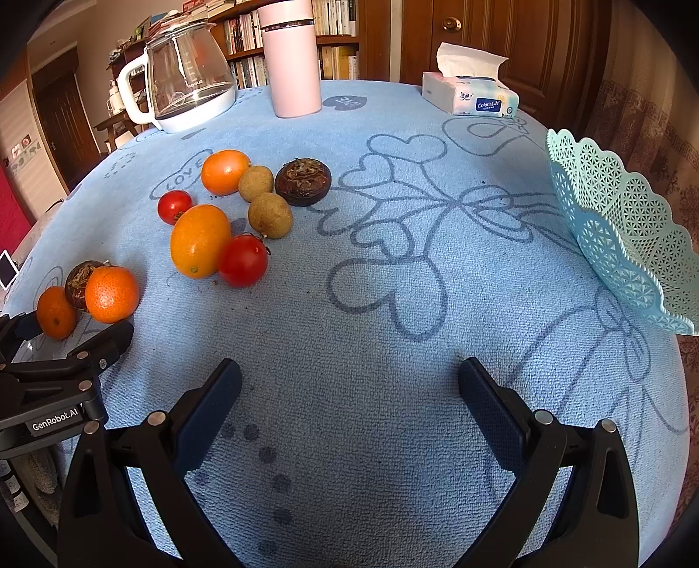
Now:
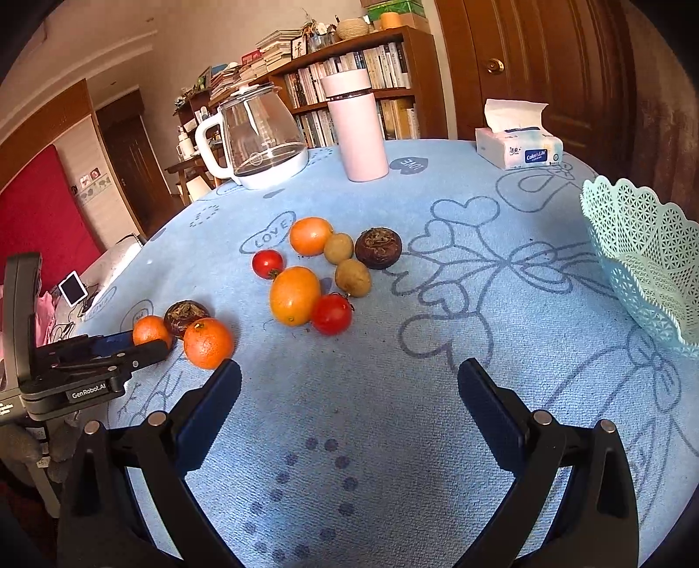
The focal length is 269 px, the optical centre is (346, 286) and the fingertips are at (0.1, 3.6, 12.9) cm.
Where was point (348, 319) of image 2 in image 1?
[263, 265]
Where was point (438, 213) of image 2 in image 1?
[376, 147]
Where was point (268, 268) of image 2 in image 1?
[174, 211]
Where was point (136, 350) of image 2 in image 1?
[37, 329]
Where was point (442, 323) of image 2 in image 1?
[382, 270]
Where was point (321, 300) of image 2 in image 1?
[229, 243]
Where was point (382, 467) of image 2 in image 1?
[319, 460]
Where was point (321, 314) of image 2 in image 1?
[229, 260]
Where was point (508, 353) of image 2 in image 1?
[465, 309]
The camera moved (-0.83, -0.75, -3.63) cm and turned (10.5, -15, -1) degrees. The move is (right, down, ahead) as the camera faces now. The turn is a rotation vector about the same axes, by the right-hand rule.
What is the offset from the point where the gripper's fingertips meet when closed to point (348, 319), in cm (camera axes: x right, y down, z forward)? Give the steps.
Same point in image 1: (263, 265)
Lens distortion: too large to triangulate
Depth ~ 17.5 cm
Right of the camera = (x - centre x) * depth / focal length = (348 - 346) * 17.5 / 269 = 0.1 cm
Down from the camera = (y - centre y) * depth / focal length = (319 - 286) * 17.5 / 269 = 2.1 cm
Offset = (right, down, depth) - fingertips = (0.1, 2.1, 17.5) - (0.1, 3.6, 12.9) = (0.0, -1.5, 4.6) cm
If I closed now, would that point be between the fingertips? no
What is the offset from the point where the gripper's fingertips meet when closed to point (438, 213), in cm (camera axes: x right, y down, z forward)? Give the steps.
Same point in image 1: (376, 147)
Lens distortion: too large to triangulate
Depth ~ 26.1 cm
Right of the camera ~ 9.6 cm
Down from the camera ~ -7.6 cm
Offset = (right, down, depth) - fingertips = (9.6, -7.6, 26.1) - (0.1, 3.6, 12.9) = (9.5, -11.2, 13.2) cm
If I closed now, would that point be between the fingertips? no
